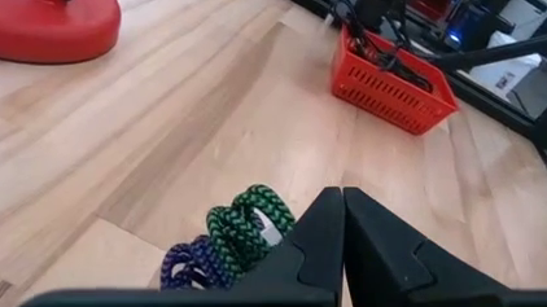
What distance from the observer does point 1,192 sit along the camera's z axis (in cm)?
22.4

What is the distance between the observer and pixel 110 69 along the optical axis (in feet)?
1.108

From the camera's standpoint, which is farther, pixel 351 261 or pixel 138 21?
pixel 138 21

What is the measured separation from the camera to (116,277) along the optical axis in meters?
0.216

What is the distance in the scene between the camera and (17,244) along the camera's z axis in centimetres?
20.8

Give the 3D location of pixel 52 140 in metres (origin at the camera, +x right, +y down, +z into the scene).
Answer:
(-0.132, -0.008, 0.263)

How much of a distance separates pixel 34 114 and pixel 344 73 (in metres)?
0.300

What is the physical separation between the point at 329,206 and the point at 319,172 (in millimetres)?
264

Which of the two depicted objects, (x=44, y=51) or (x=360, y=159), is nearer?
(x=44, y=51)

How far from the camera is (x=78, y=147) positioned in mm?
266

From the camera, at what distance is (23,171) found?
0.782 ft

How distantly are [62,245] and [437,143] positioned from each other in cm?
42.9

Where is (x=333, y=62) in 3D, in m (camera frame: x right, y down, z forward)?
(0.077, -0.115, 0.525)

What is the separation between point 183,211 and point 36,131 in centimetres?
10.0

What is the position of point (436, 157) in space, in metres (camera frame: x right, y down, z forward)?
(0.191, 0.005, 0.478)

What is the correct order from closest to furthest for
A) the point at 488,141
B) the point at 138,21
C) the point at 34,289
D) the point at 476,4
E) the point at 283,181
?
the point at 34,289 < the point at 283,181 < the point at 138,21 < the point at 488,141 < the point at 476,4

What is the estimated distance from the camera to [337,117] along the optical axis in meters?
0.443

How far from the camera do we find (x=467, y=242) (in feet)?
1.222

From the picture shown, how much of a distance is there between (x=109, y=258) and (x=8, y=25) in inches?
6.97

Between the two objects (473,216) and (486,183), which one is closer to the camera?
(473,216)

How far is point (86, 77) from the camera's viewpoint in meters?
0.318

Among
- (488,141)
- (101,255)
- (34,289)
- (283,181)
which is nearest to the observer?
(34,289)

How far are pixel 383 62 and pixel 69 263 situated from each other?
1.380 feet
